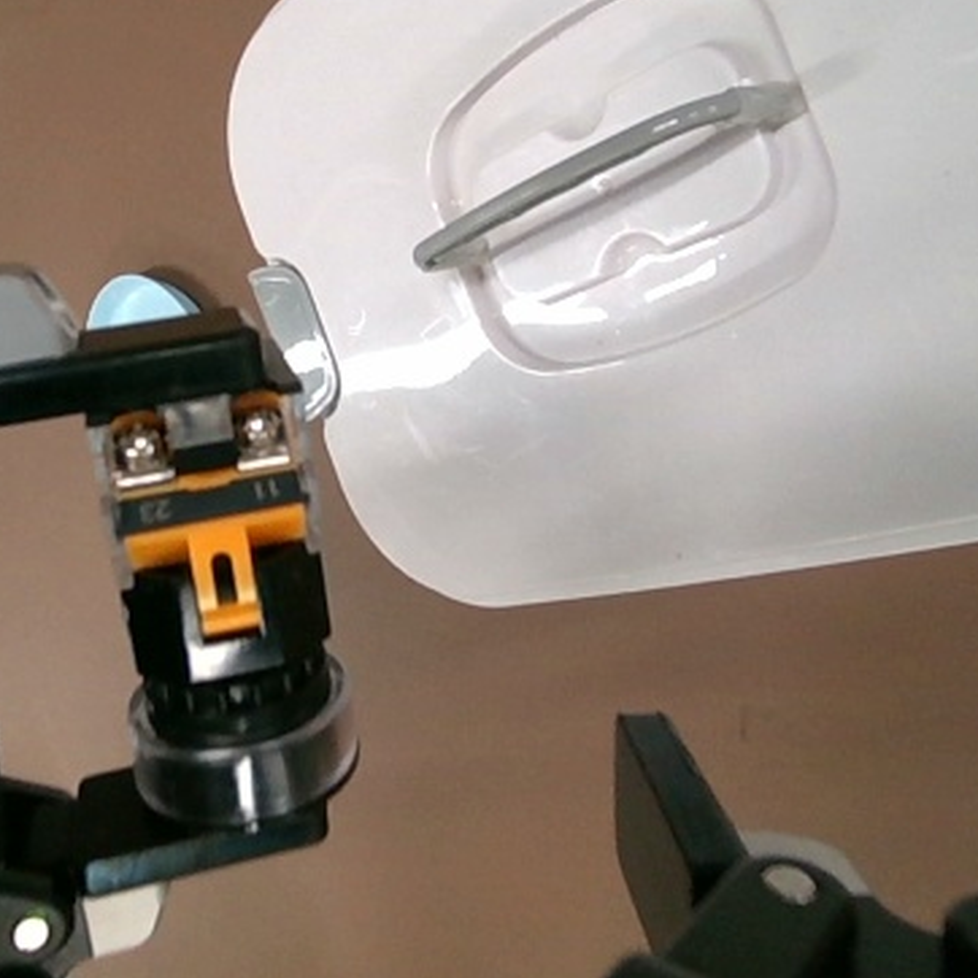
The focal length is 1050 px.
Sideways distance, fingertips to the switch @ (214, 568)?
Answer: left by 0.012 m
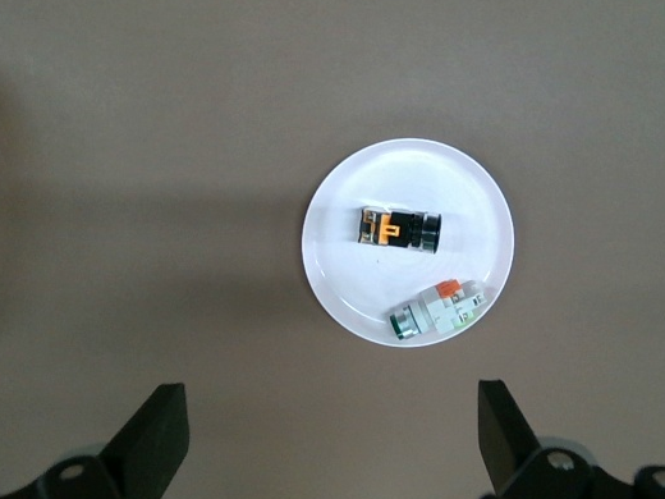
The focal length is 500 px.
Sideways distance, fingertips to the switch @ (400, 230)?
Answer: right by 0.043 m
